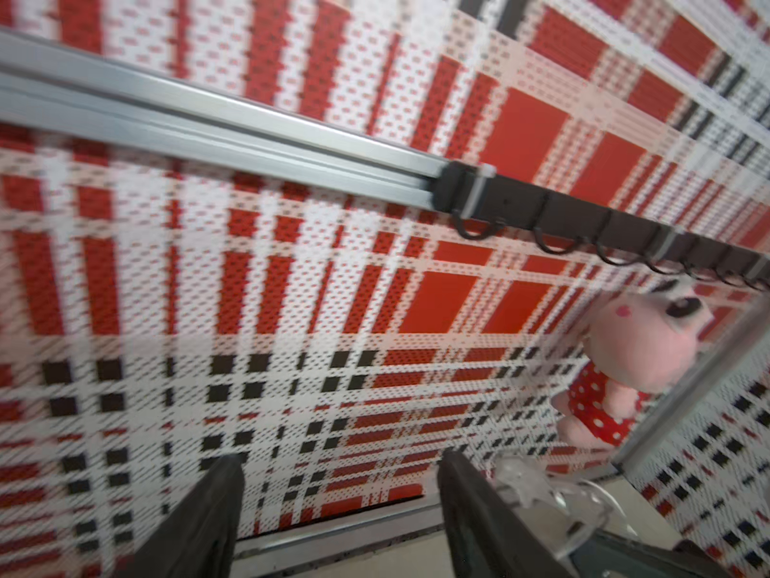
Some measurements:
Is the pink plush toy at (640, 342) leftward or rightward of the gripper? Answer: Right
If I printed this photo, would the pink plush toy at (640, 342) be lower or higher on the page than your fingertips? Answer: Higher
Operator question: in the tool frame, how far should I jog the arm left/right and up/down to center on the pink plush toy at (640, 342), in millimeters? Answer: Right 314 mm; down 114 mm
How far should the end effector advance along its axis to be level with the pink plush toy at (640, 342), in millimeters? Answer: 214 mm
